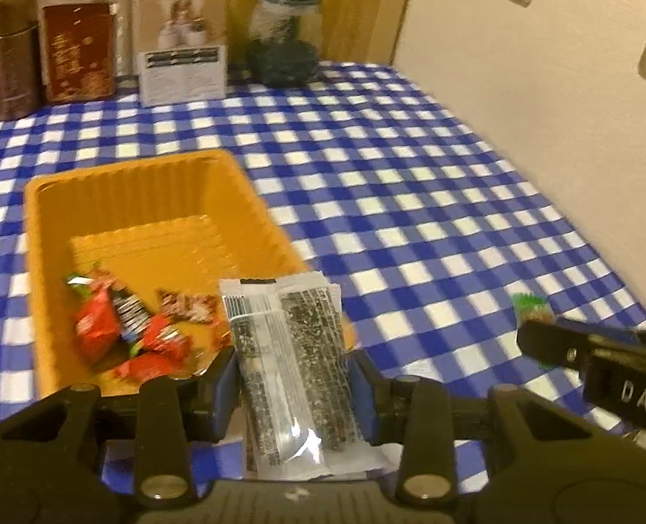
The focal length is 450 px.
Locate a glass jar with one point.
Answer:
(285,38)

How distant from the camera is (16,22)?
460 mm

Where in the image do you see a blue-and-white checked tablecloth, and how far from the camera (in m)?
(398,182), 0.573 m

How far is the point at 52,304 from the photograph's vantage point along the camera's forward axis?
0.944 feet

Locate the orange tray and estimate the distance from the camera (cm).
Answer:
[128, 182], 41.0 cm

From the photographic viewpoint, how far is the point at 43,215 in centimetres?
34.8

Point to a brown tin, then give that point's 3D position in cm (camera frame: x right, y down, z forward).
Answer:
(8, 53), at (-44.7, -29.8, 47.5)

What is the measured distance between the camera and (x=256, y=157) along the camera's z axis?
56.1 cm

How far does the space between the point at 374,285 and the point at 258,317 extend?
28.8 cm

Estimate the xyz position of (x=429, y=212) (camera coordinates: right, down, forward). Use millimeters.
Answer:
(131, -60, 537)

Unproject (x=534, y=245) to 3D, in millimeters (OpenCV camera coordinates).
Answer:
(270, -20, 527)

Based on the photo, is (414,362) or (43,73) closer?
(414,362)

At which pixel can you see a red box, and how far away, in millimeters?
(77, 50), 535 millimeters

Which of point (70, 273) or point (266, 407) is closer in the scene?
point (266, 407)

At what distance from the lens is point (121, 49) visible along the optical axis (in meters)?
0.61

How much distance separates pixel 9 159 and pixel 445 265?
557 mm

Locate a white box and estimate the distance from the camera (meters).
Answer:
(182, 41), 0.569 meters

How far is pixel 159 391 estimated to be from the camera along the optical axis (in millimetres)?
91

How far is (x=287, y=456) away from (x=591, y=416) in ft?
1.17

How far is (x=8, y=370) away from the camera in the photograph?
28.8cm

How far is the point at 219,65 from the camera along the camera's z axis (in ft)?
2.03

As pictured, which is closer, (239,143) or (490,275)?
(490,275)

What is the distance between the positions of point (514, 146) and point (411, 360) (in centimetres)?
45.3
